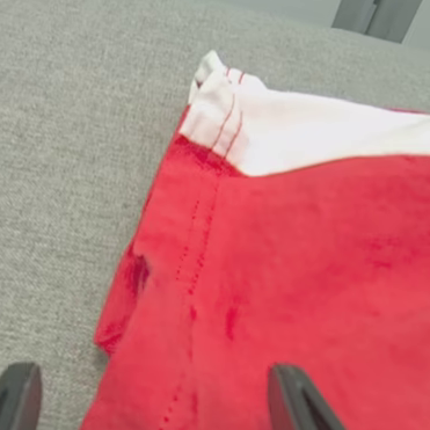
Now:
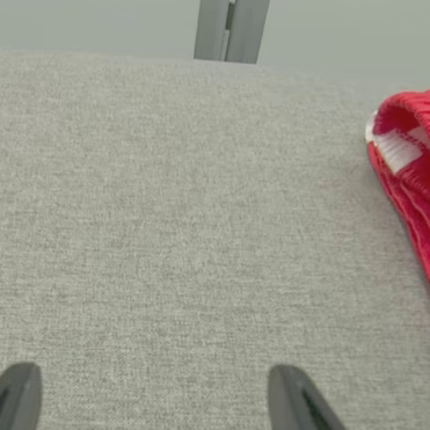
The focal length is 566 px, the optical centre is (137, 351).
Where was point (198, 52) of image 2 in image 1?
[338, 21]
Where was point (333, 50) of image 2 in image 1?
out of view
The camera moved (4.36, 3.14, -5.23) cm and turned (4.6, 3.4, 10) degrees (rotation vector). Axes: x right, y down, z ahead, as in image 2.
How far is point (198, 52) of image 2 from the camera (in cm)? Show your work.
In image 1: (338, 21)
Lens distortion: too large to triangulate
Estimated depth ≈ 63.9 cm
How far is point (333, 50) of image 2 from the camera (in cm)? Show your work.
In image 1: out of view, so can't triangulate
Estimated depth ≈ 64.6 cm
